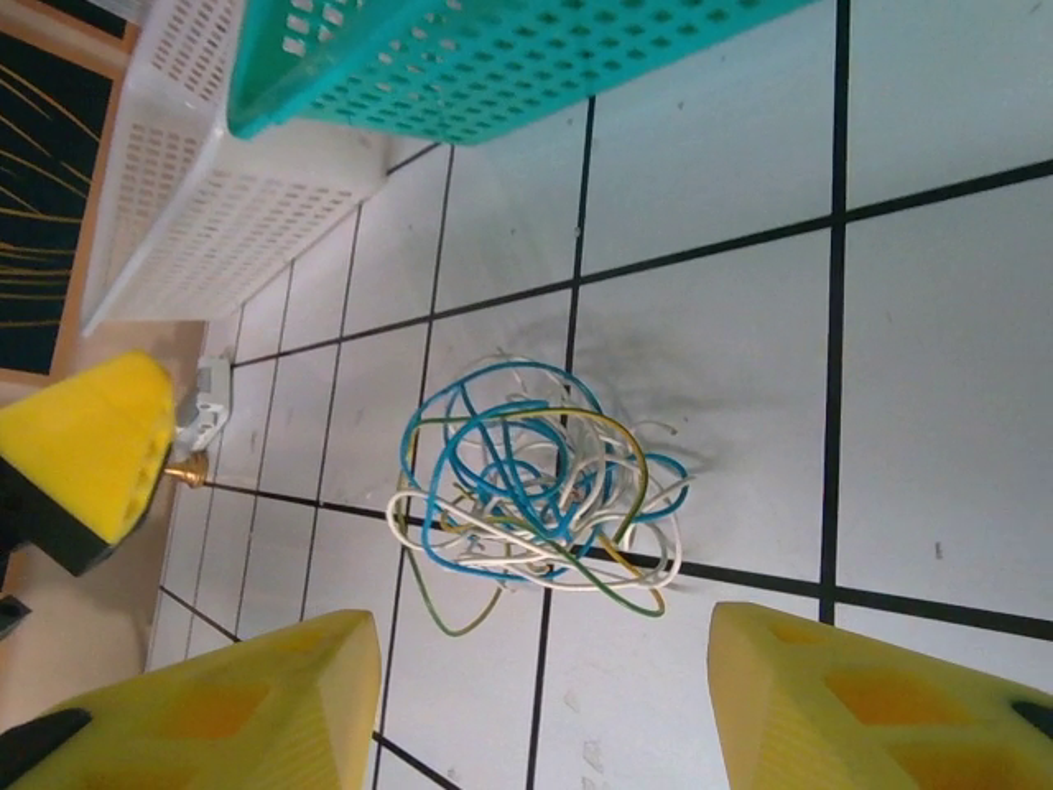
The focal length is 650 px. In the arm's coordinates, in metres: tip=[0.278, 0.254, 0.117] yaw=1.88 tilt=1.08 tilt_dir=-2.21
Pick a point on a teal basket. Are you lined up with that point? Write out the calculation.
Teal basket: pixel (436, 69)
Going straight down, the gripper lands at: (850, 632)
Offset right in the picture ≈ -0.074 m
Offset up in the picture ≈ 0.184 m
Picture right, in the arm's axes = (cos(yaw), sin(yaw)) = (cos(1.88), sin(1.88)) = (-0.304, 0.953)
Picture up, in the arm's axes = (-sin(yaw), cos(yaw)) = (-0.953, -0.304)
Move = offset right · picture right + offset up · picture up = -0.074 · (-0.304, 0.953) + 0.184 · (-0.953, -0.304) = (-0.153, -0.126) m
Goal = tip + move = (0.278, 0.254) + (-0.153, -0.126) = (0.125, 0.128) m
Distance to move = √((-0.153)² + (-0.126)²) = 0.198 m
Lined up (within 0.02 m)? 0.198 ≥ 0.02, so no
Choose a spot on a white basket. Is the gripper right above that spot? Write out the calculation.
White basket: pixel (206, 209)
Going straight down, the gripper lands at: (850, 632)
Offset right in the picture ≈ -0.254 m
Offset up in the picture ≈ 0.214 m
Picture right, in the arm's axes = (cos(yaw), sin(yaw)) = (cos(1.88), sin(1.88)) = (-0.304, 0.953)
Picture up, in the arm's axes = (-sin(yaw), cos(yaw)) = (-0.953, -0.304)
Move = offset right · picture right + offset up · picture up = -0.254 · (-0.304, 0.953) + 0.214 · (-0.953, -0.304) = (-0.127, -0.307) m
Goal = tip + move = (0.278, 0.254) + (-0.127, -0.307) = (0.151, -0.053) m
Distance to move = √((-0.127)² + (-0.307)²) = 0.332 m
Lined up (within 0.02 m)? 0.332 ≥ 0.02, so no
